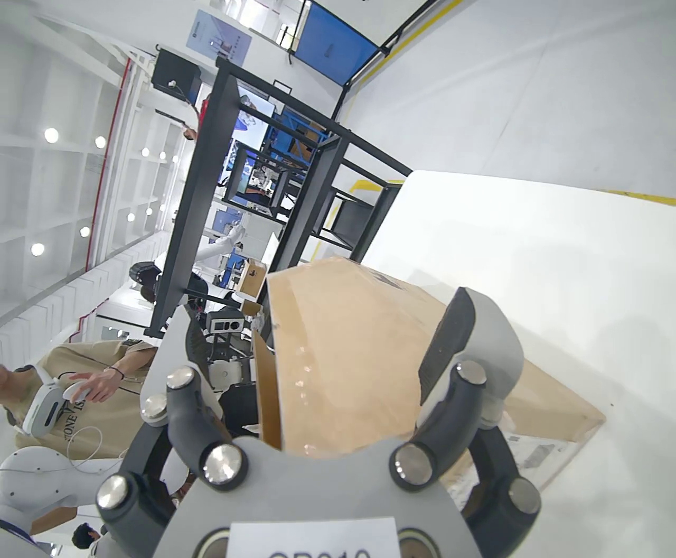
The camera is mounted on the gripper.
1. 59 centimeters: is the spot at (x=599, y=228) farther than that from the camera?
Nope
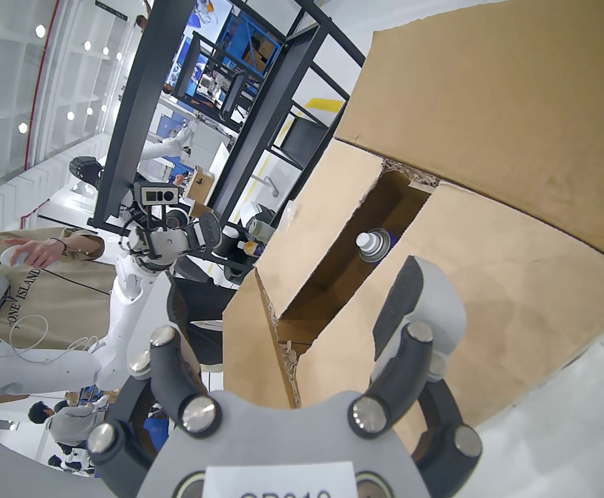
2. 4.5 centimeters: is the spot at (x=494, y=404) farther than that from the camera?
Yep
